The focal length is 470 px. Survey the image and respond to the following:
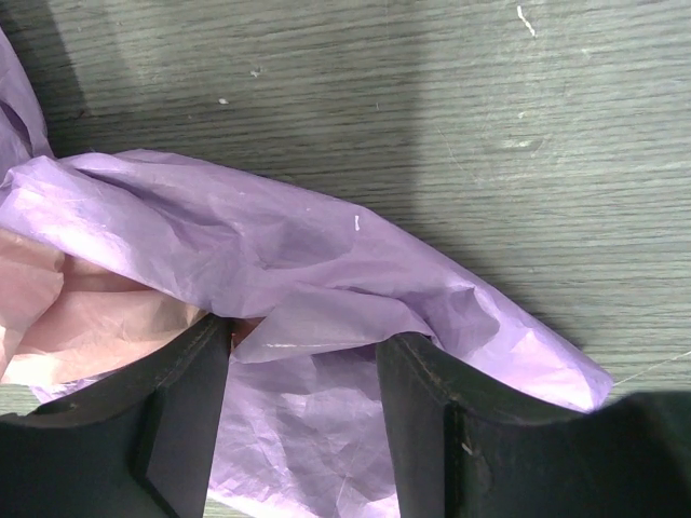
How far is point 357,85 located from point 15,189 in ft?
0.30

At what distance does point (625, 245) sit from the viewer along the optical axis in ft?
0.47

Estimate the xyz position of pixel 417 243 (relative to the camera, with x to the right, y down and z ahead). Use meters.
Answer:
(0.020, -0.004, 0.134)

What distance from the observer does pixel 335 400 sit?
15.4cm

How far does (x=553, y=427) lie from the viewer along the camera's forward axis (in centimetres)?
4.5

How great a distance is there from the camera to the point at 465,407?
2.90 inches

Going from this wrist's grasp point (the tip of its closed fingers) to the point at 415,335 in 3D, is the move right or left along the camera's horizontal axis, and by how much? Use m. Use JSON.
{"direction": "right", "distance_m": 0.032}

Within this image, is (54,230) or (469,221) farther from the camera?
(469,221)

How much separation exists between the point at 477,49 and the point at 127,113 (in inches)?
3.77

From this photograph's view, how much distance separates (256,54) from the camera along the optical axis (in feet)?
0.39

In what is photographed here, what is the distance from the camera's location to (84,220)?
0.11m

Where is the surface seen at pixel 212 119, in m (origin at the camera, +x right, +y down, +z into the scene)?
(-0.038, -0.039, 0.129)

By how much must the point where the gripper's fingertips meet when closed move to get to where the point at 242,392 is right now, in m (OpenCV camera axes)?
(-0.020, 0.024, 0.003)

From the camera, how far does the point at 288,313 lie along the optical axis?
128 mm

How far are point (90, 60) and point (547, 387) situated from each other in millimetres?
166

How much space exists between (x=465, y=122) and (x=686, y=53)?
0.05 meters

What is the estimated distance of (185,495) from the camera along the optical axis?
3.67 inches

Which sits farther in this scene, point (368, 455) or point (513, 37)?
point (368, 455)

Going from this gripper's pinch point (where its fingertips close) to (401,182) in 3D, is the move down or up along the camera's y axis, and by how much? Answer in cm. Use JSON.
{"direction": "up", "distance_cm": 4.2}

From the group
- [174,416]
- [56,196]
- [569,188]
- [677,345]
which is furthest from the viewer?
[677,345]

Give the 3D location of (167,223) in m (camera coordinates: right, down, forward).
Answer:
(-0.047, -0.009, 0.119)

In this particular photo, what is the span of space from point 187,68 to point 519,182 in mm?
96

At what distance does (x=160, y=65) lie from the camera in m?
0.12

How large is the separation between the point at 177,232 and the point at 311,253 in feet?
0.12

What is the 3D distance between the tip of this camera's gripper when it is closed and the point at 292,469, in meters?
0.06

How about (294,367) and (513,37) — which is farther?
(294,367)

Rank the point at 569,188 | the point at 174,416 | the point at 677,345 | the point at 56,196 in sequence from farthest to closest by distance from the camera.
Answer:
the point at 677,345 > the point at 569,188 > the point at 56,196 > the point at 174,416
